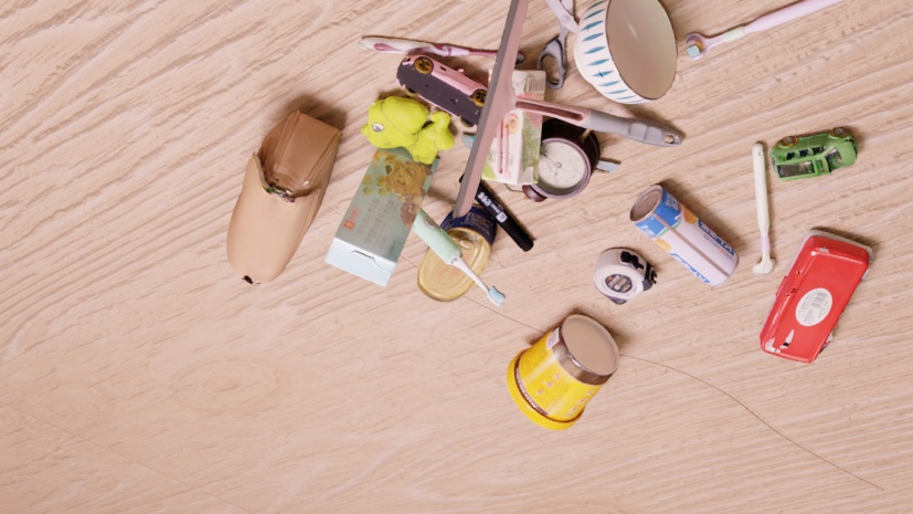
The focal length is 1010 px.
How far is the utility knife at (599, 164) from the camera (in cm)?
116.5
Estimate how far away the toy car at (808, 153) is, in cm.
107.4
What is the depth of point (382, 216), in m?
1.131
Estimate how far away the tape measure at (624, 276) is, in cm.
124.7
